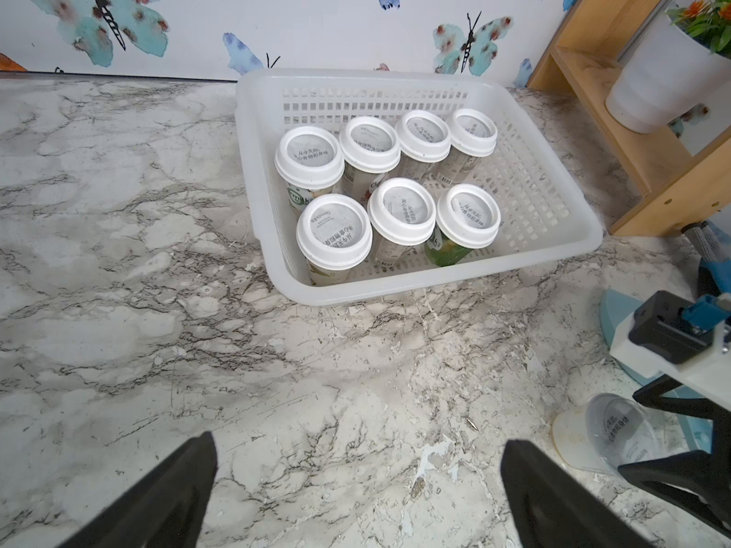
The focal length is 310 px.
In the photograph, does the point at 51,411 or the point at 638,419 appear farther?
the point at 638,419

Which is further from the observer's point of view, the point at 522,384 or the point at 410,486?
the point at 522,384

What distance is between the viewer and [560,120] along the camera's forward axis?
636 mm

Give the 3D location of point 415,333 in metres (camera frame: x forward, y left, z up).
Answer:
(0.344, -0.055, -0.063)

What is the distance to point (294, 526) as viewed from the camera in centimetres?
24.1

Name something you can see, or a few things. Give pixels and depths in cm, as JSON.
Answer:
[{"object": "white perforated basket", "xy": [439, 275], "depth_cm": 25.5}]

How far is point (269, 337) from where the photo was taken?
0.305 m

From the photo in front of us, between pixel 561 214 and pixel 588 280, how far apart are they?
0.522 ft

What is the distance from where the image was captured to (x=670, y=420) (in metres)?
0.363

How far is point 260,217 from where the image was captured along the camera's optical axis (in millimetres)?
244

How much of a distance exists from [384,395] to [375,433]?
0.034m

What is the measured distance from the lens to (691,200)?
1.468 ft

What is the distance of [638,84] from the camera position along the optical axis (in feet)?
1.604

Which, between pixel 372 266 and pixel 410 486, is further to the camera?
pixel 372 266

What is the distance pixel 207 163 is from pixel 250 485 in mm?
344

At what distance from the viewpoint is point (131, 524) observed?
0.061 metres

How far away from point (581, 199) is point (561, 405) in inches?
8.35

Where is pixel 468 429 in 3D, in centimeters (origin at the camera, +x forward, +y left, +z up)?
(30.8, -10.3, -14.6)
